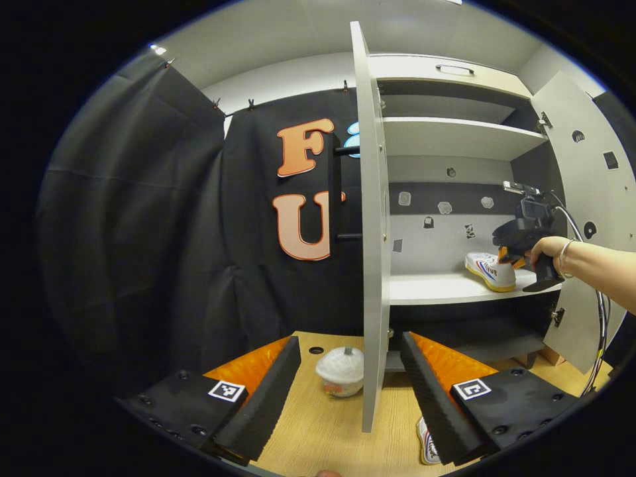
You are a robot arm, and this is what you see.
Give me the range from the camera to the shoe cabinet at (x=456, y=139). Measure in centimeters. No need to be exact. I'd estimate 45 cm.
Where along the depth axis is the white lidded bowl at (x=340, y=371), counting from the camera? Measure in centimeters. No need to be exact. I'd estimate 40 cm.
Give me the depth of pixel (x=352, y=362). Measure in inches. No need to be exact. Roughly 16 in from the viewpoint.
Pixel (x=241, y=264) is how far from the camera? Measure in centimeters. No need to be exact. Somewhere near 94 cm.
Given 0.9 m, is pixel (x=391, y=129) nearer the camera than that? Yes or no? yes
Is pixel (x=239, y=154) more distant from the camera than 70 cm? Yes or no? yes
